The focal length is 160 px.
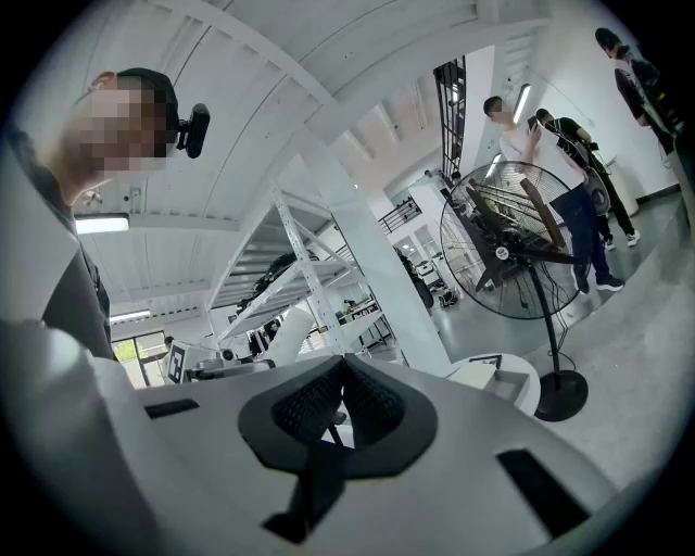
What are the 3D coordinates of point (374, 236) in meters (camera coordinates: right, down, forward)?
(0.177, -0.257, 1.074)

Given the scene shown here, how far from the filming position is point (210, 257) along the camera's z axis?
238.9 cm

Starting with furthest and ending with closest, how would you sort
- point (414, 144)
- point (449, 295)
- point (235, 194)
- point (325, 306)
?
point (414, 144)
point (449, 295)
point (235, 194)
point (325, 306)

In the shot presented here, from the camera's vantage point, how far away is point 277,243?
49.04 inches

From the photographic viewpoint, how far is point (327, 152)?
1.215m

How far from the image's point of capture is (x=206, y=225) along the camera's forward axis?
5.356 ft

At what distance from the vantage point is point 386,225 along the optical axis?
246.85 inches

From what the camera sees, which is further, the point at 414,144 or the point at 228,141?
the point at 414,144

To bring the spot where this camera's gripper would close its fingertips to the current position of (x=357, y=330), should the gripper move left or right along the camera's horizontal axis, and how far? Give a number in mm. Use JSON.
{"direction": "right", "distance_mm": 62}

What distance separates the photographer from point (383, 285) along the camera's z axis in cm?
103.4

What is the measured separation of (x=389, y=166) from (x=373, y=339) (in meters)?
6.063

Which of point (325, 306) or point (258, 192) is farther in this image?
point (258, 192)

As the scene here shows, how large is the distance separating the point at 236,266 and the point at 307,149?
4.056 ft

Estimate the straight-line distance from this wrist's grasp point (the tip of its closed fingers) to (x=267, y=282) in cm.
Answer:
101.3

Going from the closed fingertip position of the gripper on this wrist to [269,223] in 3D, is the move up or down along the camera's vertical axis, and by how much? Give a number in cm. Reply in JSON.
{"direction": "up", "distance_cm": 38.4}

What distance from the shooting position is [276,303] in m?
1.338

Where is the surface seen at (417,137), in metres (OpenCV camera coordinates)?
(2.574, -5.066, 4.722)

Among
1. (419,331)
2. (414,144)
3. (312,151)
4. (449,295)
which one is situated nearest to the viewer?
(419,331)

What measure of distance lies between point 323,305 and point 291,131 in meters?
1.755

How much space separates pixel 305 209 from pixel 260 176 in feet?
3.828

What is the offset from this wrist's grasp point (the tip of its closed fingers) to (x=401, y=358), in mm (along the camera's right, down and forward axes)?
(379, 537, 930)

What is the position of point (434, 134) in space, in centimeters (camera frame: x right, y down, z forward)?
(316.3, -510.3, 443.0)

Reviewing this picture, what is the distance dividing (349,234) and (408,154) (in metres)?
6.214

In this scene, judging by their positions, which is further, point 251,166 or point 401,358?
point 251,166

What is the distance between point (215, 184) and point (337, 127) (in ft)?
4.622

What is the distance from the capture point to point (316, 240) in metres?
0.918

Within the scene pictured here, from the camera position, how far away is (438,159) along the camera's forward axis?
483.7cm
